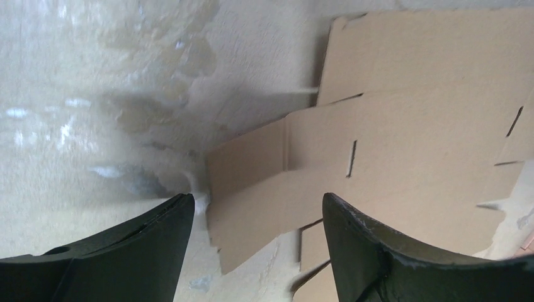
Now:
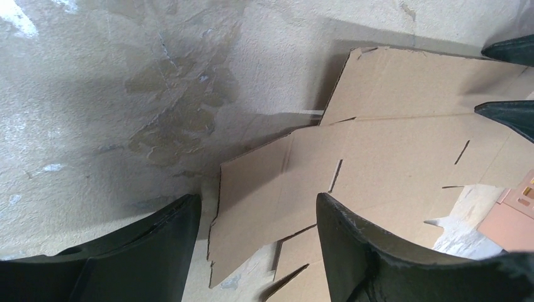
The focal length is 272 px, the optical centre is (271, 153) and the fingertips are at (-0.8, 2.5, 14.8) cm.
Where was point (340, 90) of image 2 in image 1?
[332, 65]
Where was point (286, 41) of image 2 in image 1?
[268, 19]
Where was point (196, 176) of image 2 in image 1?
[166, 149]
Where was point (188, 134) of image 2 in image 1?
[160, 101]
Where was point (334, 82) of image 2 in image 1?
[322, 57]
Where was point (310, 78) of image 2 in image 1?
[299, 54]
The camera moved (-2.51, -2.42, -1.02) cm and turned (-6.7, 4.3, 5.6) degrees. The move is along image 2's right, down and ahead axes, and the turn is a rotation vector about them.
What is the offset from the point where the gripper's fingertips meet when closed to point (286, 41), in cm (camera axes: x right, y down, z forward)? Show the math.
Match in image 1: (268, 19)
Lens distortion: small
With the camera's turn undone = (268, 19) rotated by (6.7, -4.3, -5.6) degrees = (231, -22)
Disparity in y = -22 - 41 = -63 px
Pixels from centre = -22 - 153 = -175 px
Depth = (focal length * move down - pixels from centre * move ahead) / disparity = (272 * (-2.42) - (-175) * (-1.02)) / (-63) = (-658.24 - 178.5) / (-63) = -836.74 / (-63) = 13.3 cm
Right of the camera = (x - centre x) * depth / focal length = (286 - 271) * 13.3 / 272 = 0.7 cm
Down from the camera = (y - centre y) * depth / focal length = (41 - 153) * 13.3 / 272 = -5.5 cm
From the fingertips = (right, down, depth) - fingertips = (0.7, -5.5, 13.3) - (-0.8, 2.5, 14.8) = (1.5, -8.0, -1.5) cm
If I closed now, would that point be between the fingertips? no
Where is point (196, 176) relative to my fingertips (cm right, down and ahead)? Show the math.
Match in image 1: (166, 149)
Lens distortion: small
With the camera's turn undone = (166, 149) rotated by (6.7, -4.3, -5.6) degrees = (140, 128)
Disparity in x = 140 - 196 = -56 px
Pixels from centre = 140 - 271 = -131 px
Depth = (focal length * move right - pixels from centre * move ahead) / disparity = (272 * (-2.51) - (-131) * (-1.02)) / (-56) = (-682.72 - 133.62) / (-56) = -816.34 / (-56) = 14.6 cm
Right of the camera = (x - centre x) * depth / focal length = (196 - 271) * 14.6 / 272 = -4.0 cm
Down from the camera = (y - centre y) * depth / focal length = (176 - 153) * 14.6 / 272 = 1.2 cm
From the fingertips = (right, down, depth) - fingertips = (-4.0, 1.2, 14.6) - (-0.8, 2.5, 14.8) = (-3.2, -1.3, -0.2) cm
If I closed now, would that point be between the fingertips? maybe
